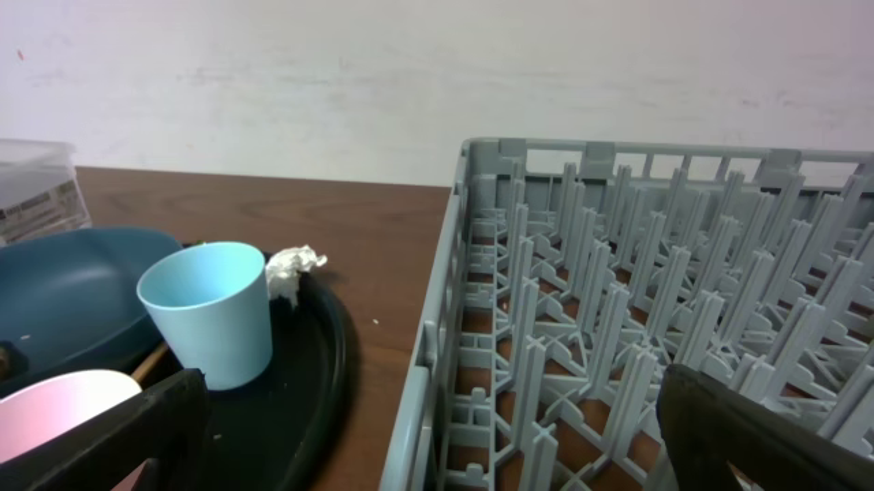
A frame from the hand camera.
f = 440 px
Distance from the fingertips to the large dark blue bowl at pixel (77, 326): 40.0 cm.
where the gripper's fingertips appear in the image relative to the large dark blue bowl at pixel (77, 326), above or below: Below.
